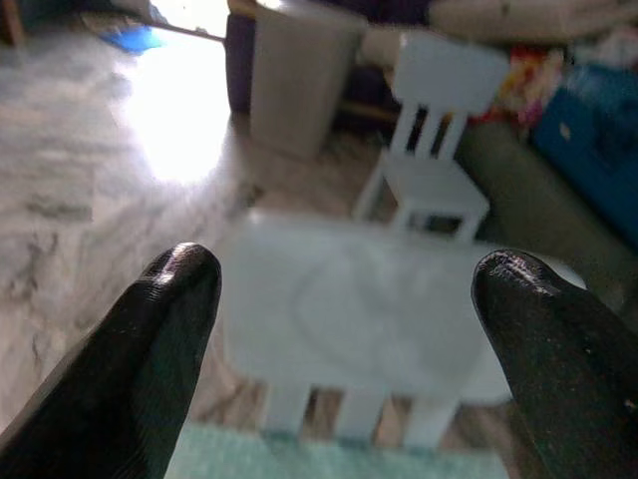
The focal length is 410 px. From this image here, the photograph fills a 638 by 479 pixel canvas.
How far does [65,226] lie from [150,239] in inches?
9.28

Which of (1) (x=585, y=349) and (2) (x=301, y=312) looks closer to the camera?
(1) (x=585, y=349)

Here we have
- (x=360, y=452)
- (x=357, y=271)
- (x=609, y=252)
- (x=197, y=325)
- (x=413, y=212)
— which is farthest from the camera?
(x=413, y=212)

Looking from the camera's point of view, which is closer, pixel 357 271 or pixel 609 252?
pixel 357 271

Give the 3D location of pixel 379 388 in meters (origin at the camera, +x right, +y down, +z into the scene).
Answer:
(0.065, 0.172, 0.463)

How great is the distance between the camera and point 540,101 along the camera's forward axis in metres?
1.29

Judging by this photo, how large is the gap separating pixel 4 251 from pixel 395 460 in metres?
1.10

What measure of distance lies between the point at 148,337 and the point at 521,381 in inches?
2.85

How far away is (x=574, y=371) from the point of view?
2.63 inches

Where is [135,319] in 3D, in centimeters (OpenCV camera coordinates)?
(-3.2, 1.4, 6.9)

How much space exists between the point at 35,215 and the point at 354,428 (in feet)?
3.75

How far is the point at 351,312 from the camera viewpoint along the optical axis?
0.41 m

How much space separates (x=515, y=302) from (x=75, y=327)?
3.544ft

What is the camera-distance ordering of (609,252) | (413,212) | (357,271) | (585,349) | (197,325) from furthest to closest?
(413,212) → (609,252) → (357,271) → (197,325) → (585,349)

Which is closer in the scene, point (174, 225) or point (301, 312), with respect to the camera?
point (301, 312)

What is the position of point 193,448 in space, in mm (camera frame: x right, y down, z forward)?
(-146, 238, 457)

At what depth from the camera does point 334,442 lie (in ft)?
1.63

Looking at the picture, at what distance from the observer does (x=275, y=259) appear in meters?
0.37

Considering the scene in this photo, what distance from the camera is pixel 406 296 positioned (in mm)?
402

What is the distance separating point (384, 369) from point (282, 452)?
0.510ft

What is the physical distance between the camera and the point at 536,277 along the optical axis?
85 millimetres

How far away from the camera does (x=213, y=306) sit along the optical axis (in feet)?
0.33

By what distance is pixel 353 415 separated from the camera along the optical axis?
492mm
